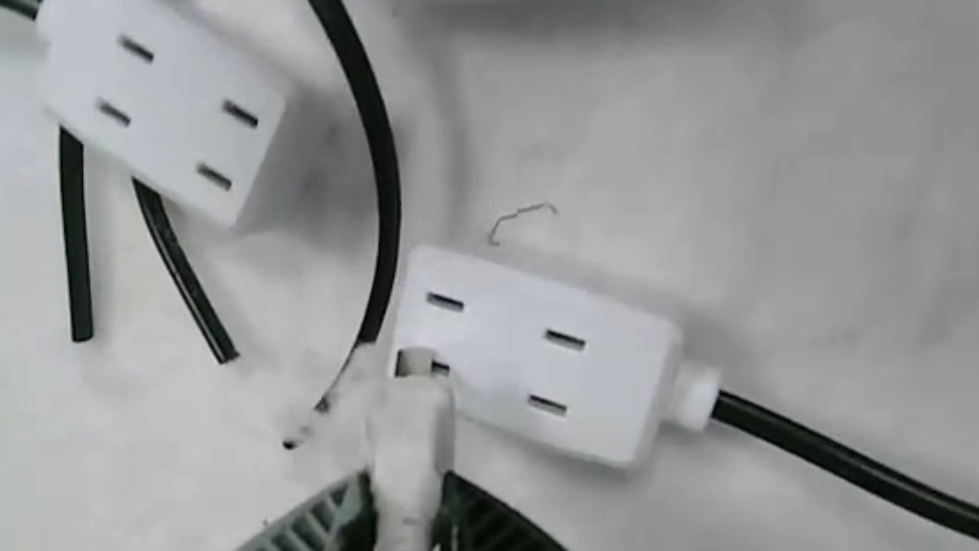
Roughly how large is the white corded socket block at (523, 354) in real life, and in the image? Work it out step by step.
Physical size: about 5.8 cm
Edges: (398, 314), (709, 415)
Apparent size = sqrt((709 - 398)^2 + (415 - 314)^2) = 327 px
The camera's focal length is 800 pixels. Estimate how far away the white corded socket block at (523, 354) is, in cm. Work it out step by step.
Distance = focal length * physical size / apparent size = 800 * 5.8 / 327 = 14.2 cm
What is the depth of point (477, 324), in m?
0.143
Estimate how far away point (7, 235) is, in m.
0.188
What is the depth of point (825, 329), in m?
0.136
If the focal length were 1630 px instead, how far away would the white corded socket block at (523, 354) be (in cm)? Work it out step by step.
Distance = focal length * physical size / apparent size = 1630 * 5.8 / 327 = 28.9 cm
